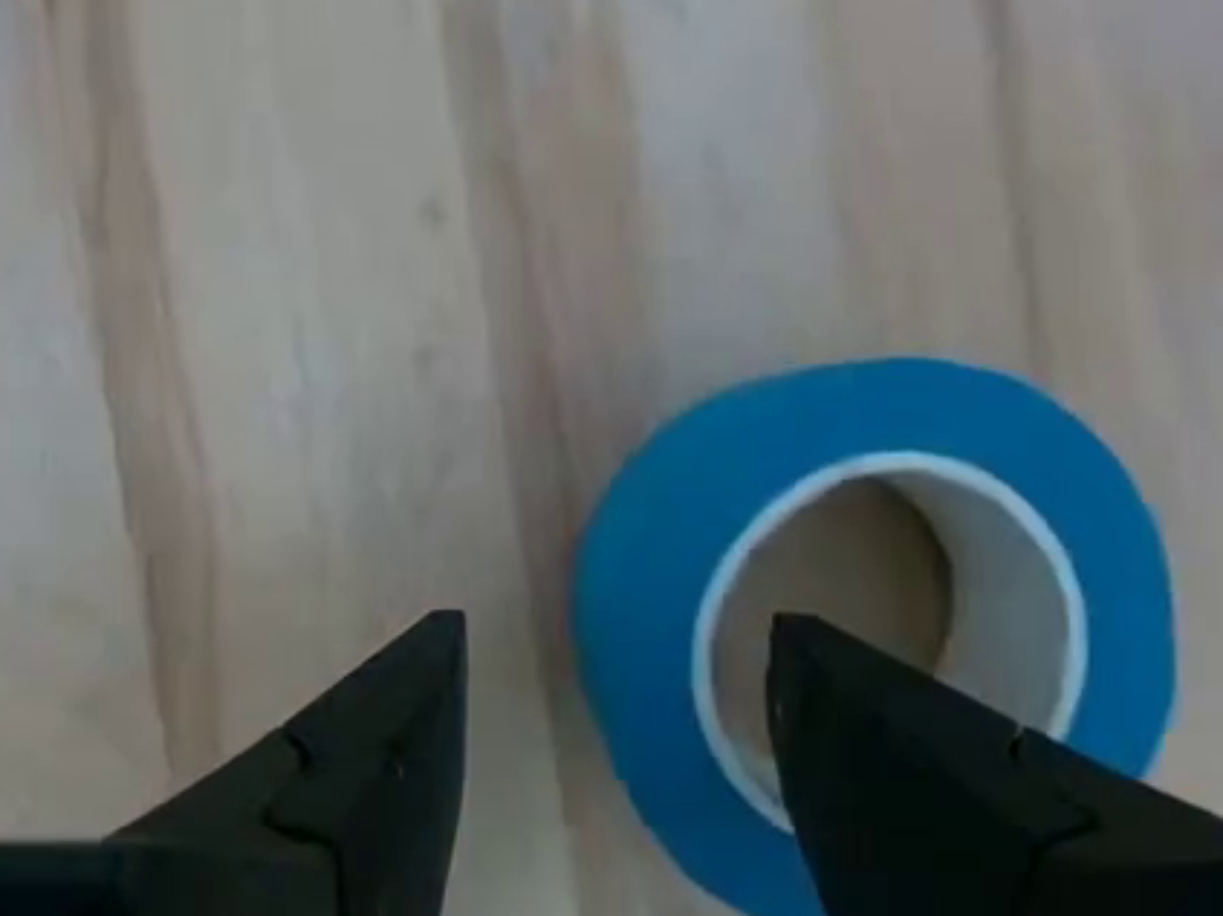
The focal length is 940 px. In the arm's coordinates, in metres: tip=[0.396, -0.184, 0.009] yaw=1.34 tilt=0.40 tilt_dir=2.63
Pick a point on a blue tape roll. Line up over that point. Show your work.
Blue tape roll: pixel (938, 411)
Going straight down, the gripper lands at: (612, 641)
Gap right in the image ≈ 0.033 m
Gap up in the image ≈ 0.026 m
Image right, in the arm's axes = (cos(yaw), sin(yaw)) = (cos(1.34), sin(1.34)) = (0.229, 0.973)
Image up, in the arm's axes = (-sin(yaw), cos(yaw)) = (-0.973, 0.229)
Move = gap right · image right + gap up · image up = 0.033 · (0.229, 0.973) + 0.026 · (-0.973, 0.229) = (-0.018, 0.038) m
Goal = tip + move = (0.396, -0.184) + (-0.018, 0.038) = (0.378, -0.146) m
Length of the move = √((-0.018)² + 0.038²) = 0.042 m
Lined up already (within 0.02 m)? 0.042 ≥ 0.02, so no
